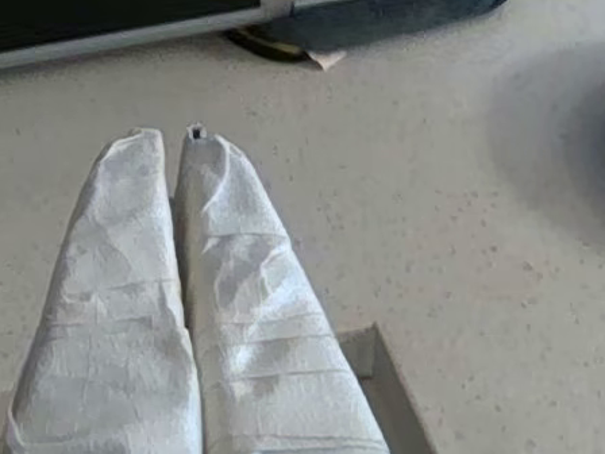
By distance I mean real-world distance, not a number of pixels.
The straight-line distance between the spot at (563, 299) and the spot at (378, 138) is 13.8 cm.
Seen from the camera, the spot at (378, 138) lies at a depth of 52.5 cm.
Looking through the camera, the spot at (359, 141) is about 52.3 cm away.
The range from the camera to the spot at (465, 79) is 56.7 cm.
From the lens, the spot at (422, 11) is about 58.7 cm away.
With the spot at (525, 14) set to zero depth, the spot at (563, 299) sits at -17.3 cm.
